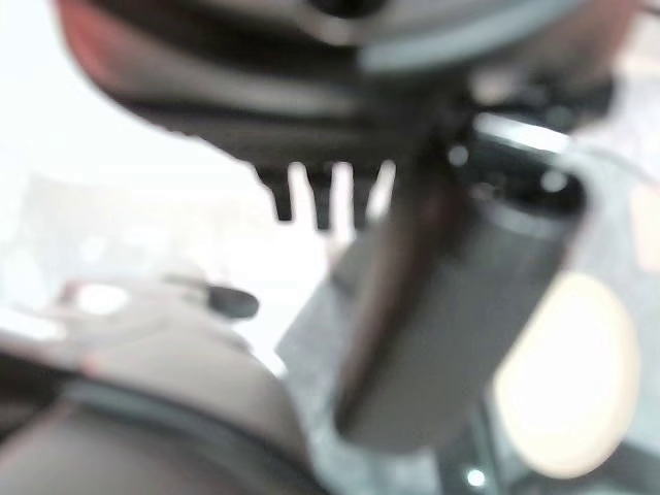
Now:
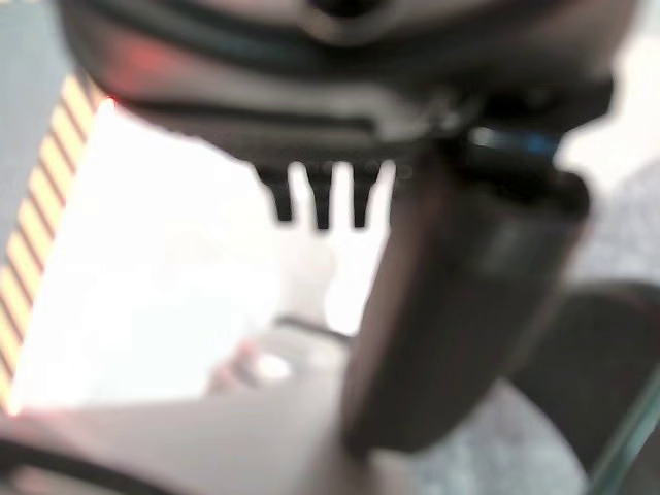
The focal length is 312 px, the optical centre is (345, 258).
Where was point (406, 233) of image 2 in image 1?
on the gripper
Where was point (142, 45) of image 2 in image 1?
on the gripper
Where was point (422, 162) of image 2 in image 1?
on the gripper
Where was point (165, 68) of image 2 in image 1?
on the gripper
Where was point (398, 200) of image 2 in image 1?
on the gripper
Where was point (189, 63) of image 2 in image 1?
on the gripper
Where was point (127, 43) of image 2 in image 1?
on the gripper
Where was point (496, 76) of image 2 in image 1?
on the gripper
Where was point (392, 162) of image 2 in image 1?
on the gripper
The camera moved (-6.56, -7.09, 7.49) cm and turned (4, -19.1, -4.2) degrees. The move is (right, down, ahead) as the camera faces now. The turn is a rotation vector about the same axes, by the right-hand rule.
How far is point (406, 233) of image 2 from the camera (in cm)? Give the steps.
Same point in image 1: it moves with the camera, so can't triangulate
Depth by eye ≈ 6.5 cm
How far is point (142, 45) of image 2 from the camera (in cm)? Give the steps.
Same point in image 1: it moves with the camera, so can't triangulate
Depth by eye ≈ 3.7 cm
